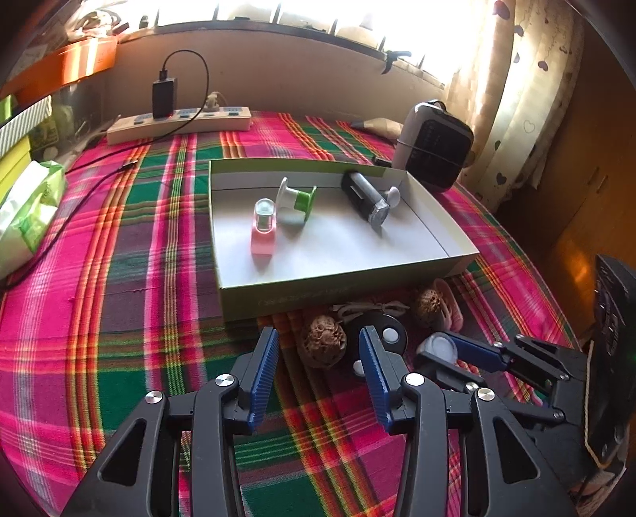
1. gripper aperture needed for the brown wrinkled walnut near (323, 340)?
about 0.030m
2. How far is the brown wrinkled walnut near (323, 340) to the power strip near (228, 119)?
about 0.368m
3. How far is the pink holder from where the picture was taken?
about 0.176m
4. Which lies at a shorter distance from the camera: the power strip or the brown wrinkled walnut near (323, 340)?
the brown wrinkled walnut
